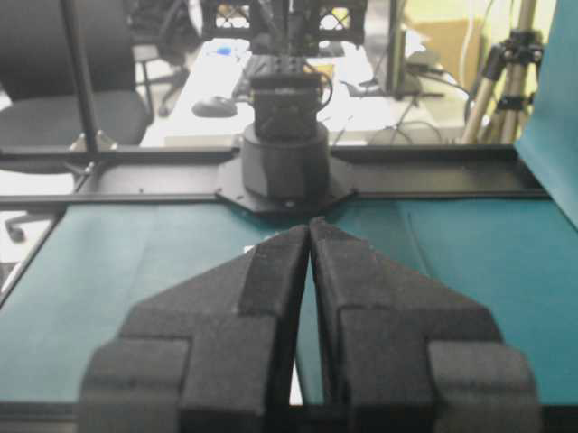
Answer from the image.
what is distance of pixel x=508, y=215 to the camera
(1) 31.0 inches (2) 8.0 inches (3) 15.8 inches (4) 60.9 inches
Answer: (1) 31.0 inches
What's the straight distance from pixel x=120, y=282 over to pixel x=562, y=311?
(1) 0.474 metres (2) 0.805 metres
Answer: (1) 0.474 metres
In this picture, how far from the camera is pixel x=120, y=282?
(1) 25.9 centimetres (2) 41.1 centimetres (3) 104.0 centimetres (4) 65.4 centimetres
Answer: (4) 65.4 centimetres
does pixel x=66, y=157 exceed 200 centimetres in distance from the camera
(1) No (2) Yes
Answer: (1) No
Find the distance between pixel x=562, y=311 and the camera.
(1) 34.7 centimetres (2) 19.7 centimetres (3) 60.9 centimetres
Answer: (3) 60.9 centimetres
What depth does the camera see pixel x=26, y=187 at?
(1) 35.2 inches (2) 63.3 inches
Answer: (1) 35.2 inches
